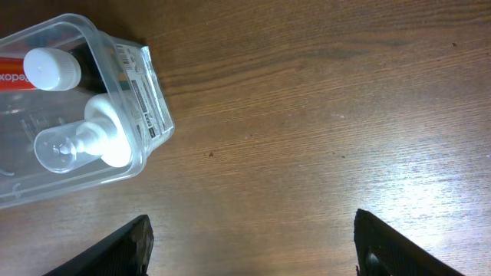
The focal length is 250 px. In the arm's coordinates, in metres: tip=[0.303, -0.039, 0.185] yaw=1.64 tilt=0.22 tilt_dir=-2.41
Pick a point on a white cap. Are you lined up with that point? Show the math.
White cap: pixel (51, 66)
Where the gripper would land: (267, 125)
Error right in the image: about -0.149 m
Error up in the image: about 0.061 m
Image right, in the arm's axes = (cos(yaw), sin(yaw)) = (cos(1.64), sin(1.64)) = (-0.069, 0.998)
Image up, in the arm's axes = (-sin(yaw), cos(yaw)) = (-0.998, -0.069)
Move = error right * image right + error up * image up = -0.149 * (-0.069, 0.998) + 0.061 * (-0.998, -0.069) = (-0.051, -0.153) m
Goal = tip + move = (0.303, -0.039) + (-0.051, -0.153) = (0.252, -0.192) m
Distance to move = sqrt((-0.051)^2 + (-0.153)^2) = 0.161 m
Lined up (within 0.02 m)? 0.161 >= 0.02, so no
